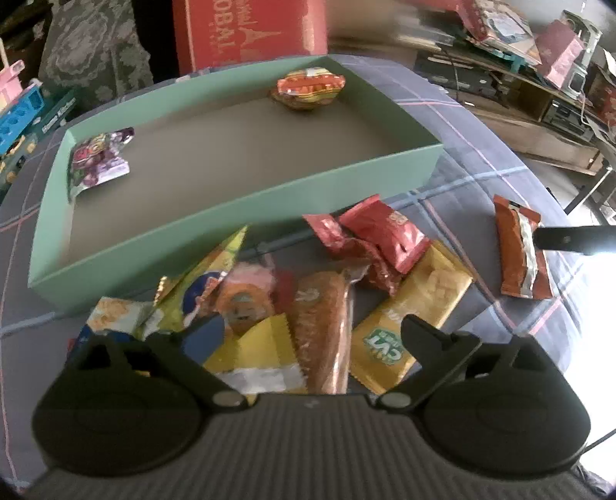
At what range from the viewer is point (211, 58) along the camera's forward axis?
49.9cm

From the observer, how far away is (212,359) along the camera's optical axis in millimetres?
140

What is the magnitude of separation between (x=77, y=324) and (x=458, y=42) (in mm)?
1057

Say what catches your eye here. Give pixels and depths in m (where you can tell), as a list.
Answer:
- brown wrapped bar (321,323): 0.161 m
- patterned cushion (92,57)
- orange-yellow pack (308,90): 0.294 m
- purple snack pack (98,162): 0.242 m
- lone orange pack (519,250): 0.217 m
- red box (250,30): 0.481 m

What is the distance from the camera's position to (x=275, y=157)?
28.9cm

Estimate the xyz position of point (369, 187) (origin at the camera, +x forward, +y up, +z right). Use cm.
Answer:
(23.9, 5.1, 5.0)

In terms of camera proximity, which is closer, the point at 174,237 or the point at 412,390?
the point at 412,390

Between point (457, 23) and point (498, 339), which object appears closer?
point (498, 339)

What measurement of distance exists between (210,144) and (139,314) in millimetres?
207

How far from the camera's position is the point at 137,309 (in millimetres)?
174

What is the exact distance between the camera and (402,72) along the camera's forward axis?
49.2cm

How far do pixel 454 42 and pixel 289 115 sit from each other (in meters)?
0.708

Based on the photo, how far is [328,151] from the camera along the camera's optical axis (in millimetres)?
298

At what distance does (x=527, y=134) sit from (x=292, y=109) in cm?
111.6

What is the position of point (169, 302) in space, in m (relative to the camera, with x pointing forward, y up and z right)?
(0.166, -0.036, -0.091)

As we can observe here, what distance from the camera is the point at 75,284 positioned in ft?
0.527

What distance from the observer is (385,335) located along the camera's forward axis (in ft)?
0.598

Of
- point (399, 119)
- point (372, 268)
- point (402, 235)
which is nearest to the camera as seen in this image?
point (372, 268)
